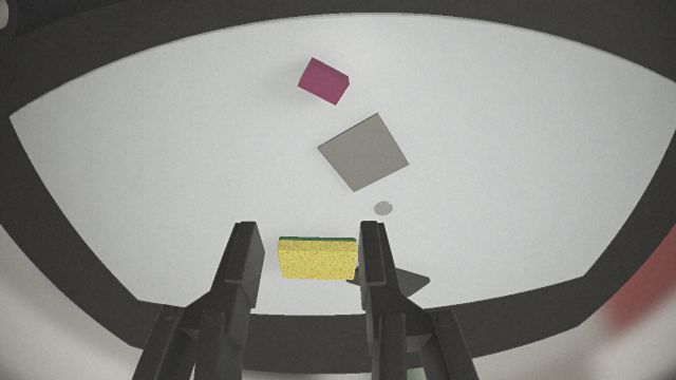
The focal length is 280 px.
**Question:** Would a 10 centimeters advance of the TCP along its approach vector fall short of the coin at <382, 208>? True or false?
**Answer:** True

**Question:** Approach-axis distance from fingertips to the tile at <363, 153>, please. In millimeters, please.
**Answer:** About 193 millimeters along the axis.

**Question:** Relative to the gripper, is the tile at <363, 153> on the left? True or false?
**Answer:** False

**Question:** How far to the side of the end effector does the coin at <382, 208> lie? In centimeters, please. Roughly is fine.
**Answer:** Just about 7 centimeters to the right.

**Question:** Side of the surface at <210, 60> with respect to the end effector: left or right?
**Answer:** Left, no doubt.

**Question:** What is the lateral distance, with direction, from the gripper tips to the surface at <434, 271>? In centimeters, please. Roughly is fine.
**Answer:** Around 19 centimeters to the right.

